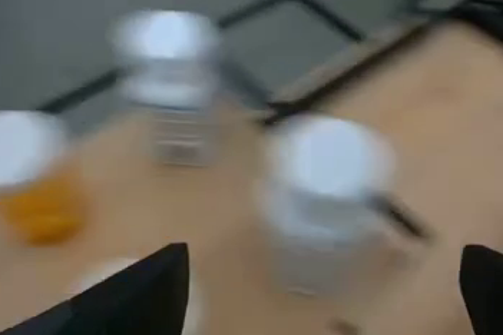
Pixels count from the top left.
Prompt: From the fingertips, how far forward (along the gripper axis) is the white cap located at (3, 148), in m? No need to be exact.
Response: About 0.11 m, forward only.

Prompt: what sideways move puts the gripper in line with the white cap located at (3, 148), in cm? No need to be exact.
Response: It's 14 cm left.

